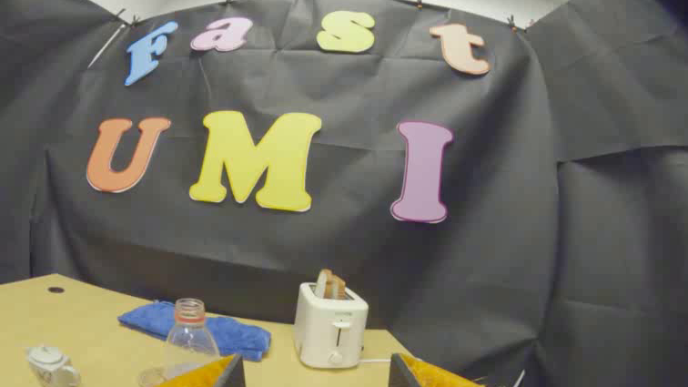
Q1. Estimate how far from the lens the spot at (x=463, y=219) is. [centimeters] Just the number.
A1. 78.1

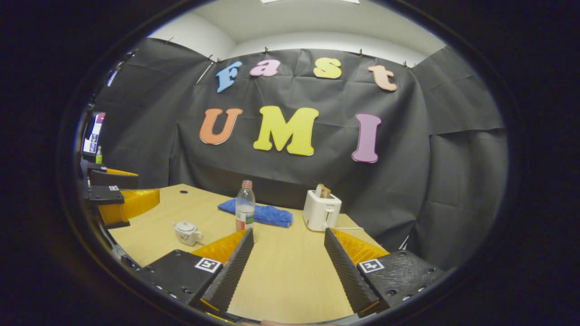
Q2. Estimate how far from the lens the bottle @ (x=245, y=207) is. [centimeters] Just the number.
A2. 41.8

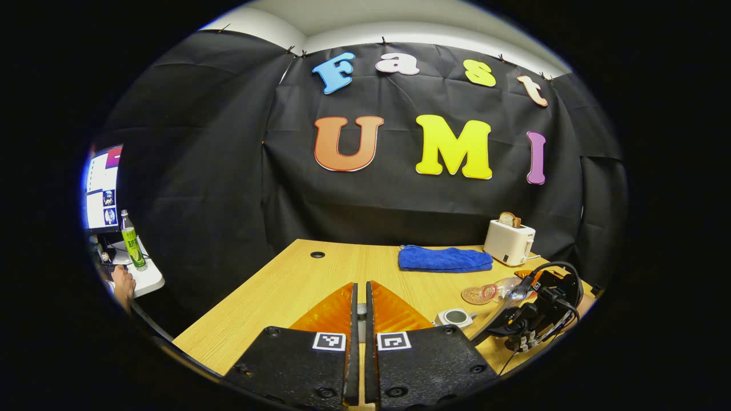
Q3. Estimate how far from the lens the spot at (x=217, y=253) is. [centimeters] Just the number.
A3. 54.3

